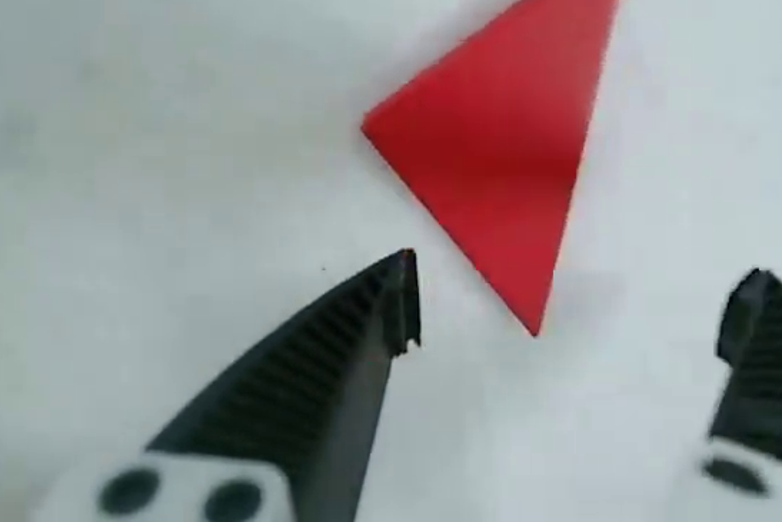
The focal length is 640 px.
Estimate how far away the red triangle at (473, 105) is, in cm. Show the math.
Real size ≈ 4.2 cm
Edge pixels: (399, 88), (586, 133)
Size in the image = √((586 - 399)² + (133 - 88)²) = 192 px
Depth = focal length × real size / size in the image = 640 × 4.2 / 192 = 14.0 cm
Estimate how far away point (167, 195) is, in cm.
15.5
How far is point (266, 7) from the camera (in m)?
0.14
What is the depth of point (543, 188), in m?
0.15
